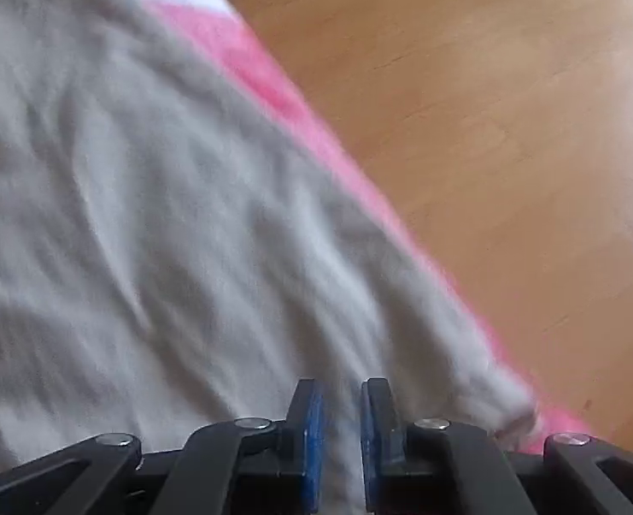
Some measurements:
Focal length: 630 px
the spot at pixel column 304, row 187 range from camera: 0.238 m
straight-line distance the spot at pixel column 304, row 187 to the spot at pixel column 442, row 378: 0.092 m
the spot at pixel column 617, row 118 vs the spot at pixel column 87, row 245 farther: The spot at pixel column 617, row 118
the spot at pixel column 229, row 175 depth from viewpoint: 0.245 m
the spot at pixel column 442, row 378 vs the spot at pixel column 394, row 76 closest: The spot at pixel column 442, row 378
